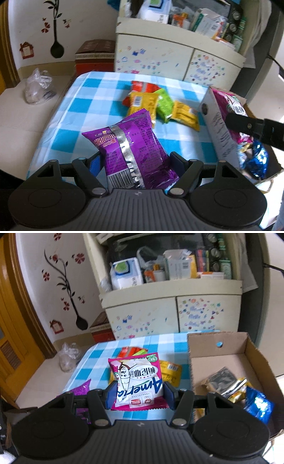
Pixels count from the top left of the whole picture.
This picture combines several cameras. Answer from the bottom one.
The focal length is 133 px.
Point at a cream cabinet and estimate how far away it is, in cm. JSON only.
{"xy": [174, 311], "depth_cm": 44.7}
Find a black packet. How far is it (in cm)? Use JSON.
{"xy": [221, 380], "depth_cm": 22.1}
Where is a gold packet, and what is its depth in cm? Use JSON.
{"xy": [237, 392], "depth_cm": 19.5}
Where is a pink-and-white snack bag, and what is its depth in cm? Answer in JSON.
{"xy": [138, 380], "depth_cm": 13.4}
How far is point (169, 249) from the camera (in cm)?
38.8
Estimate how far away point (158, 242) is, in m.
0.383
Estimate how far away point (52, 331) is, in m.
1.171
